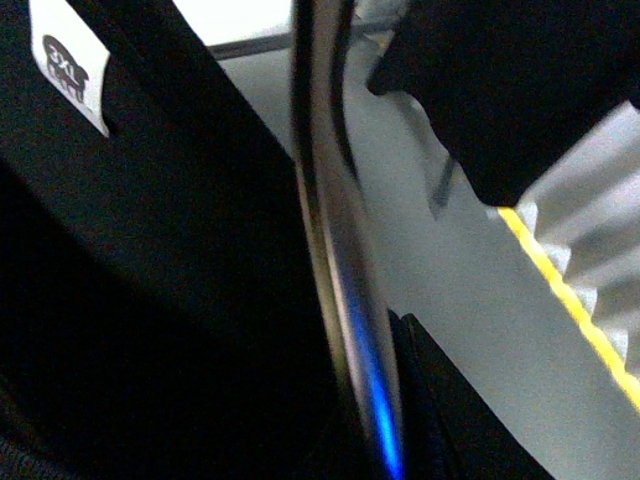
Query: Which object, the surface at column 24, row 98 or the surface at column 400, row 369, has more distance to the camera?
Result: the surface at column 24, row 98
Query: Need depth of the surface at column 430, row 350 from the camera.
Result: approx. 0.085 metres
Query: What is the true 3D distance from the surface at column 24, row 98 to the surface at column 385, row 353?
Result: approx. 0.121 metres
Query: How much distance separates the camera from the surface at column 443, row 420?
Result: approx. 0.071 metres
